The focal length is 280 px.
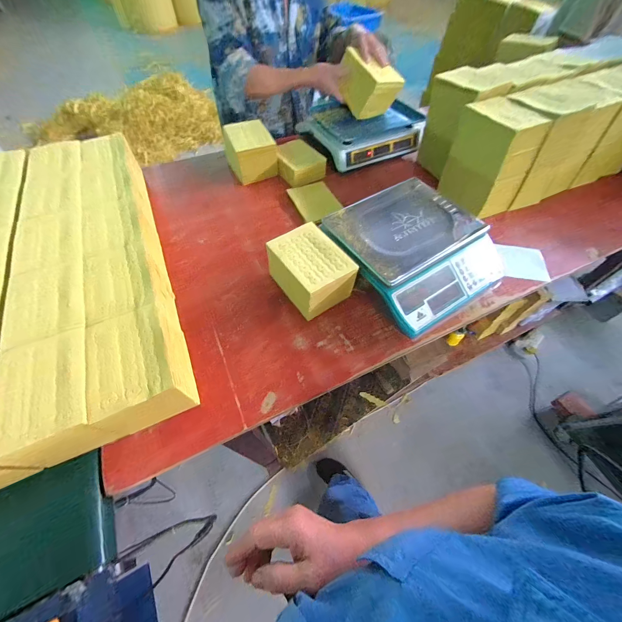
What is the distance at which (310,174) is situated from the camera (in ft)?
2.616

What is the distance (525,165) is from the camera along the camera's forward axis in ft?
2.254

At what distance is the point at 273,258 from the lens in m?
0.569

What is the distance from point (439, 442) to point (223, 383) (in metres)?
1.250

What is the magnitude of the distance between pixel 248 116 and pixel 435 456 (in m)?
1.650

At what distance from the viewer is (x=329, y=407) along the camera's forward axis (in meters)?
1.006

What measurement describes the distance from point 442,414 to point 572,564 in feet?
4.383

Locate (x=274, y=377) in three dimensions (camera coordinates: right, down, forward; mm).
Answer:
(-70, 126, 525)

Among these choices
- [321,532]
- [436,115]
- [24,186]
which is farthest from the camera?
[436,115]

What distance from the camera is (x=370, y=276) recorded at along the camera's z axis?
0.545m

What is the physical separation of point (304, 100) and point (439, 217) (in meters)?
0.774

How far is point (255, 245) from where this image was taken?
70.1 cm

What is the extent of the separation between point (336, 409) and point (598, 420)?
103.9 cm

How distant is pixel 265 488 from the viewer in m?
1.151

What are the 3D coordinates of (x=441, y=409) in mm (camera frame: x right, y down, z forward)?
(650, 492, 1378)

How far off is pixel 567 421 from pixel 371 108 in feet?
4.825

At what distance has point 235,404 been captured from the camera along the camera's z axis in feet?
1.618

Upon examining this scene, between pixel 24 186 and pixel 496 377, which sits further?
pixel 496 377

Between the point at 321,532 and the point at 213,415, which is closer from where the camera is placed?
the point at 321,532

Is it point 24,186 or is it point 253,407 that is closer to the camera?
point 253,407

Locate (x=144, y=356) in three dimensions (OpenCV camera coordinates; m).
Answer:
(-0.256, 0.069, 0.425)

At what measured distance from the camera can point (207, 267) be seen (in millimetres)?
662

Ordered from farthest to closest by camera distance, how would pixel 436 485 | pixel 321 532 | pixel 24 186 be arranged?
pixel 436 485
pixel 24 186
pixel 321 532
